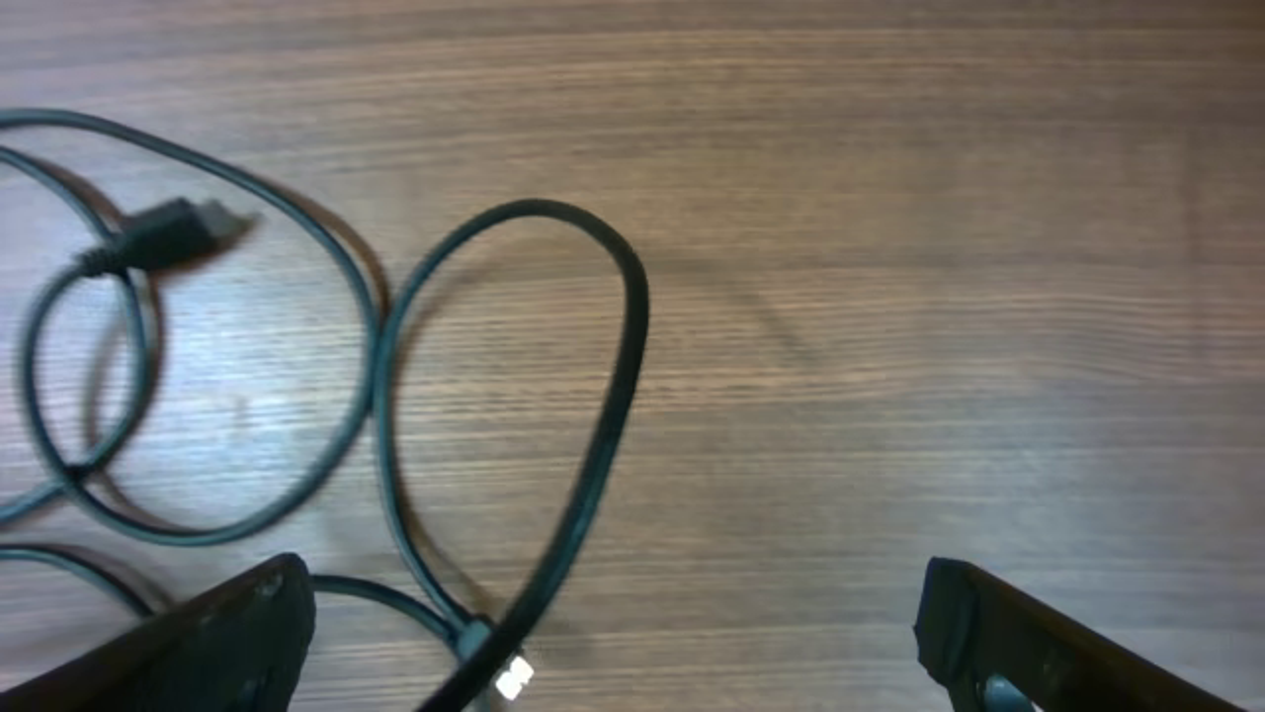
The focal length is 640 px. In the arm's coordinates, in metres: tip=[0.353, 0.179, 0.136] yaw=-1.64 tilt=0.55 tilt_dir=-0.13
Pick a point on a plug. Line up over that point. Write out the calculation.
Plug: pixel (172, 234)
Where the gripper would land: (611, 495)
Gap right in the image ≈ -0.162 m
Gap up in the image ≈ 0.094 m
Image right, in the arm's axes = (cos(yaw), sin(yaw)) = (cos(-1.64), sin(-1.64)) = (-0.069, -0.998)
Image up, in the arm's axes = (-sin(yaw), cos(yaw)) = (0.998, -0.069)
Move = gap right * image right + gap up * image up = -0.162 * (-0.069, -0.998) + 0.094 * (0.998, -0.069) = (0.105, 0.155) m
Goal = tip + move = (0.353, 0.179) + (0.105, 0.155) = (0.458, 0.334) m
Distance to move = sqrt(0.105^2 + 0.155^2) = 0.187 m
Lined up before moving (within 0.02 m)? 0.187 >= 0.02, so no
